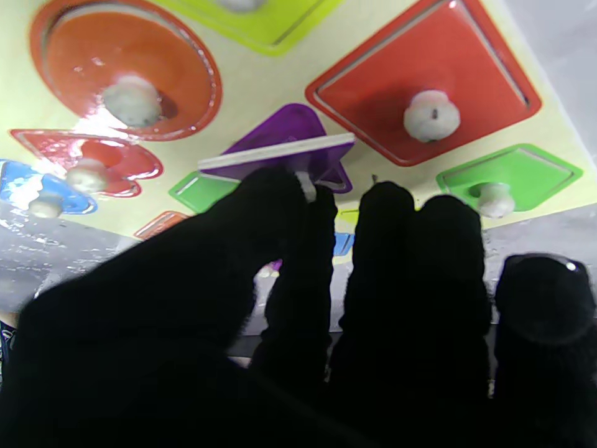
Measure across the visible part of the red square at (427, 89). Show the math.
Physical size ≈ 4.6 cm
Edges: (357, 135), (503, 40)
Apparent size = √((503 − 357)² + (135 − 40)²) = 174 px
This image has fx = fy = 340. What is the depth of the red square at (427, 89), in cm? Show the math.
Distance from the camera = focal length × physical size ÷ apparent size = 340 × 4.6 ÷ 174 = 9.0 cm
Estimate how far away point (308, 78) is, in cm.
9.2
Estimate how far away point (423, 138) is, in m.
0.093
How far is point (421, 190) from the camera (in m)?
0.136
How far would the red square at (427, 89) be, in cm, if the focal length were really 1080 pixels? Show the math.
Distance from the camera = focal length × physical size ÷ apparent size = 1080 × 4.6 ÷ 174 = 28.6 cm
